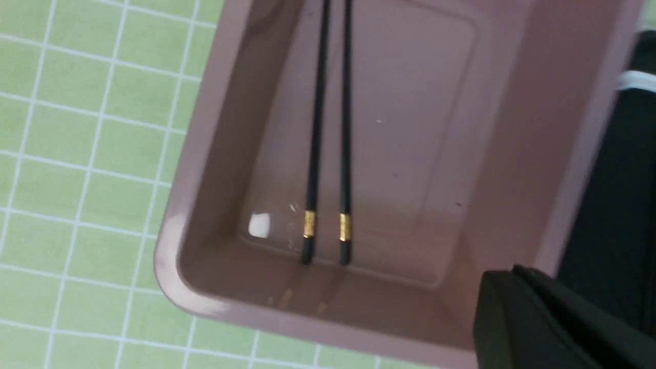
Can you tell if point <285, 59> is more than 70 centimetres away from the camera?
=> no
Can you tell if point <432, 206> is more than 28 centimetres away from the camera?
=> yes
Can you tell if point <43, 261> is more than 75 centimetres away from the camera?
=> no
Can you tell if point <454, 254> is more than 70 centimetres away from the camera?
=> no
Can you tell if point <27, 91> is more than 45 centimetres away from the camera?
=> no
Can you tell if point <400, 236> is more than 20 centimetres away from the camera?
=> yes
